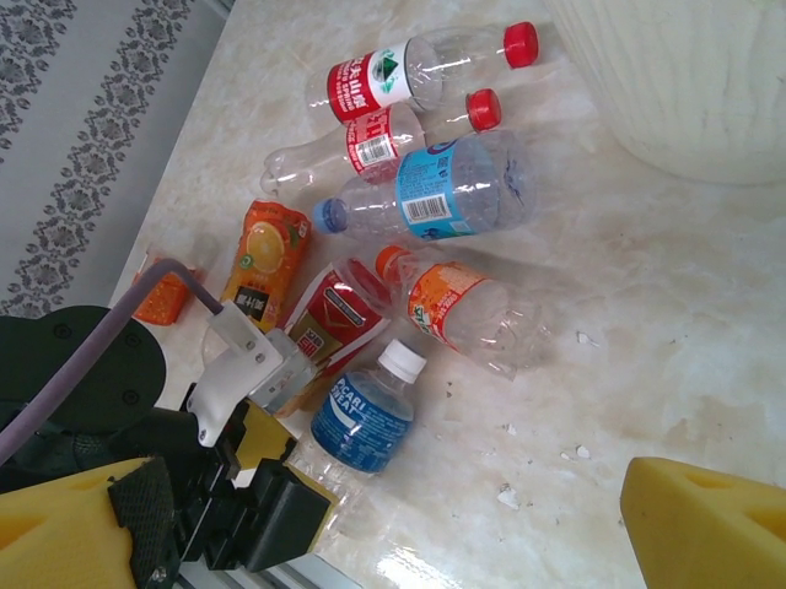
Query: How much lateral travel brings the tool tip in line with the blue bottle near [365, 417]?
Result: 19 mm to the left
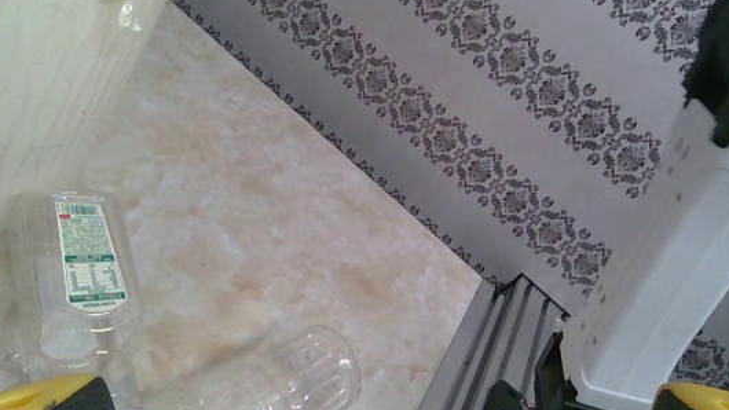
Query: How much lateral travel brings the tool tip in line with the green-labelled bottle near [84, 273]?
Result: 166 mm to the left
